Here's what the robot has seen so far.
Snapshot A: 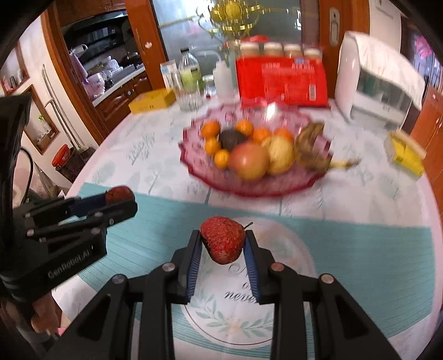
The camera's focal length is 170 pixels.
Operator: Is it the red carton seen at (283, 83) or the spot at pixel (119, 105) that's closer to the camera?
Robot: The red carton seen at (283, 83).
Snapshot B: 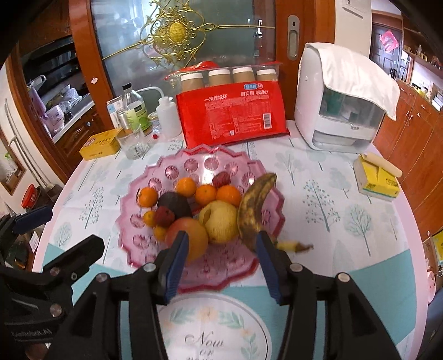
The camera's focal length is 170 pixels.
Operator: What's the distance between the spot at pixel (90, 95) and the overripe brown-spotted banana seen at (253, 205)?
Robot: 76.9cm.
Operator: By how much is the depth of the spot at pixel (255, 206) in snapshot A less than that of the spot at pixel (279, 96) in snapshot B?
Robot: 10.4cm.
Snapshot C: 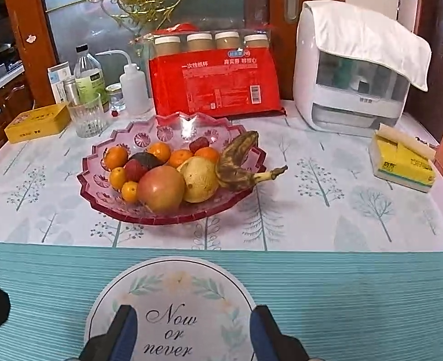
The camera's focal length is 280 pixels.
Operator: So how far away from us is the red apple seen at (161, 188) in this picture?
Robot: 34.7cm.
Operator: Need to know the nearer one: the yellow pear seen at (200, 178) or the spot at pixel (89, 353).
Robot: The spot at pixel (89, 353).
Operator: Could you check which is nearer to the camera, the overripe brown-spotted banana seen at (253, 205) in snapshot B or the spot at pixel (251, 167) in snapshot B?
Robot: The overripe brown-spotted banana seen at (253, 205) in snapshot B.
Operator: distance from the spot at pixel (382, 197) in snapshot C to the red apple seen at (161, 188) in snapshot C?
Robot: 38.4cm.
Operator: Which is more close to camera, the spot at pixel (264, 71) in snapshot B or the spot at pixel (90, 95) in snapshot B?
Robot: The spot at pixel (264, 71) in snapshot B.
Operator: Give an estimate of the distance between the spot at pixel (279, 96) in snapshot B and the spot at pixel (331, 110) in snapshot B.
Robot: 14.3cm.
